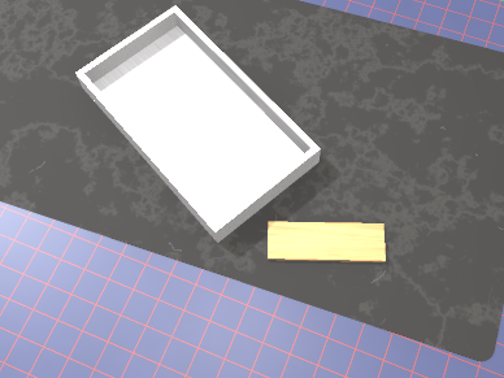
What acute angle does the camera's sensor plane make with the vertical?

66°.

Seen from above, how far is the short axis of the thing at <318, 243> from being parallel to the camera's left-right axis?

84°.

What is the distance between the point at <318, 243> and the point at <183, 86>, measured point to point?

20 centimetres.

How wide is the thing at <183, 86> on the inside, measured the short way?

11 centimetres.

